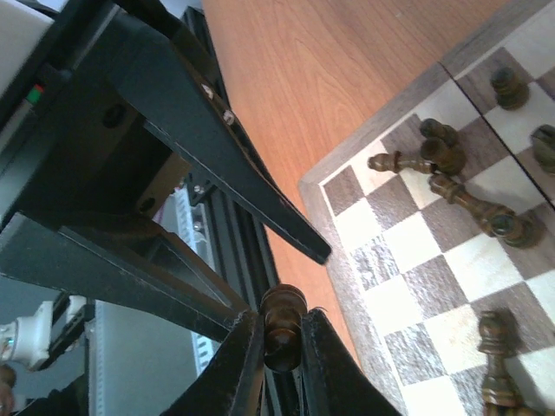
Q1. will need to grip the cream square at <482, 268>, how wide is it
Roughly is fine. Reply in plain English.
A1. Probably around 3 centimeters.

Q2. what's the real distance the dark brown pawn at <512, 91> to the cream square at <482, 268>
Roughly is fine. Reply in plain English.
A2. It's about 10 centimeters.

